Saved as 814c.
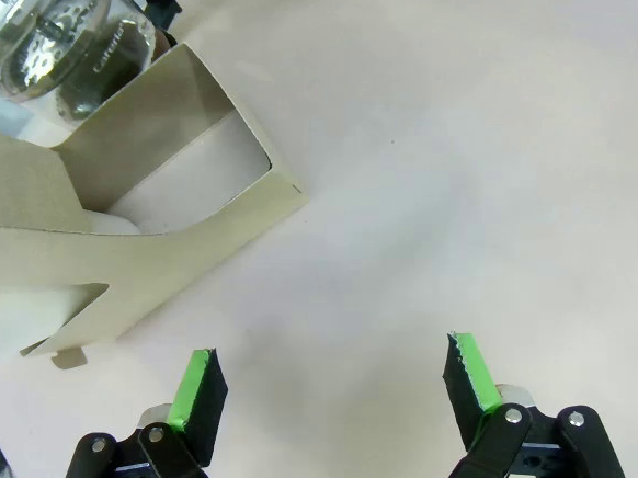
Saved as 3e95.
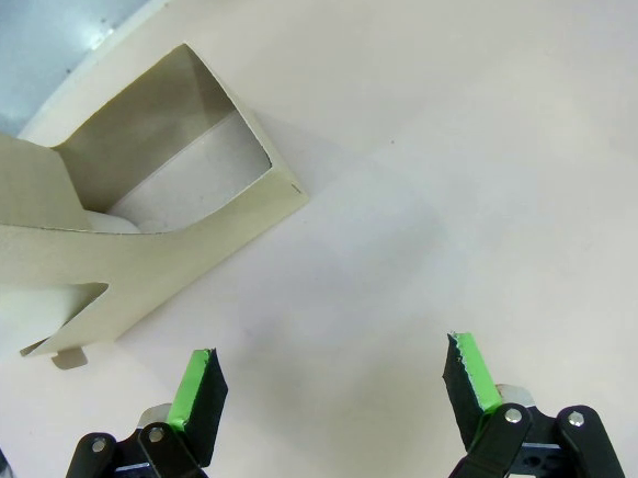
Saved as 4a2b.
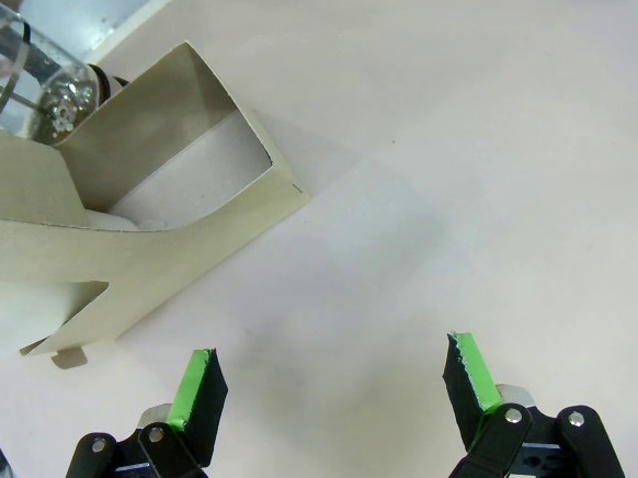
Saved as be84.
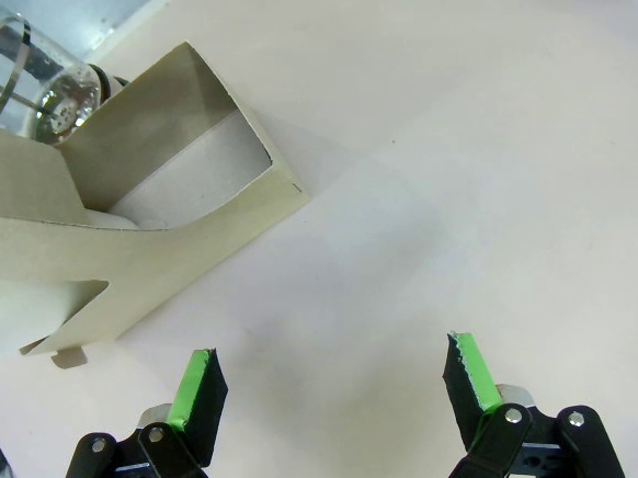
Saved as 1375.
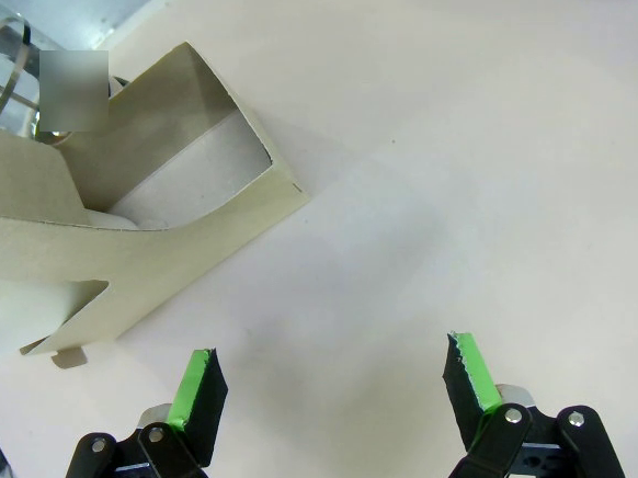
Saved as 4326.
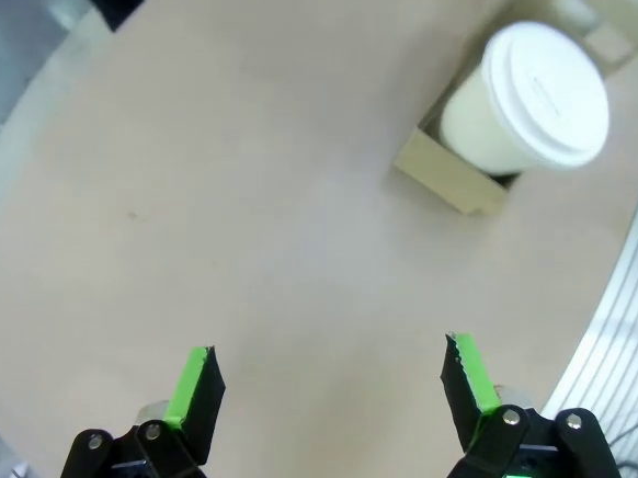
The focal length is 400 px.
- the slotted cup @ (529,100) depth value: 17.7 centimetres.
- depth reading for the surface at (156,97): 37.2 centimetres.
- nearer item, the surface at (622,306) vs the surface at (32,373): The surface at (32,373).
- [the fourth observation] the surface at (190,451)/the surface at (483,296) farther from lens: The surface at (483,296).
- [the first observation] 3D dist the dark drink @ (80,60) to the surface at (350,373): 24.6 centimetres.
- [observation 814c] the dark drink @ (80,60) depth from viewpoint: 17.9 centimetres.
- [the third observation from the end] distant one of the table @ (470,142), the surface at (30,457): The surface at (30,457).
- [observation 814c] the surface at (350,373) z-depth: 23.7 centimetres.
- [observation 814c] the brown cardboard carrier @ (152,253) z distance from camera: 18.5 centimetres.
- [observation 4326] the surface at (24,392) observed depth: 33.3 centimetres.
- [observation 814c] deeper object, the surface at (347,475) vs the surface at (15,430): The surface at (15,430).
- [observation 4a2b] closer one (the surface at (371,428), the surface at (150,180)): The surface at (371,428).
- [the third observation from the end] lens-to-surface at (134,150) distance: 24.1 centimetres.
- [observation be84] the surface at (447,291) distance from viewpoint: 23.1 centimetres.
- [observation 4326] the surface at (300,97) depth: 36.9 centimetres.
